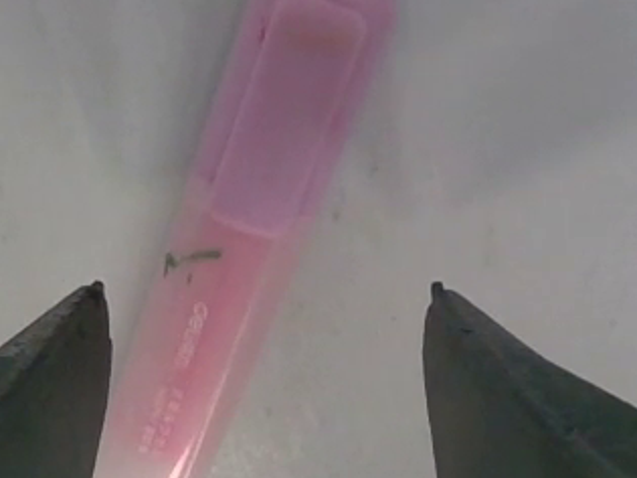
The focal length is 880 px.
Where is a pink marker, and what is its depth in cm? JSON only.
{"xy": [318, 15], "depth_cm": 14.7}
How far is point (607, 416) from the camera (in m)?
0.091
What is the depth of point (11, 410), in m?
0.092
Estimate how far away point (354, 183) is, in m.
0.163
